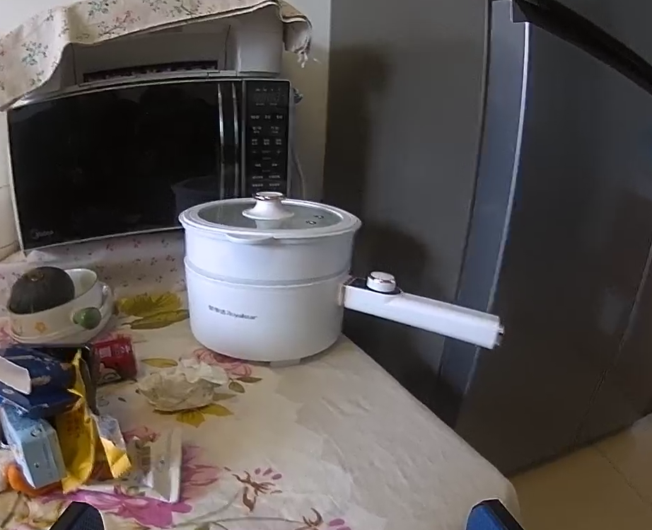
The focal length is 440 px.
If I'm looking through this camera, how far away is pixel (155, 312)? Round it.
26 inches
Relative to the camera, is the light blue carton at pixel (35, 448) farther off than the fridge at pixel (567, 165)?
no
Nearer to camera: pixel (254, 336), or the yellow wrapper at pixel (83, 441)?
the yellow wrapper at pixel (83, 441)
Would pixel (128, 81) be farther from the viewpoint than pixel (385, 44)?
no
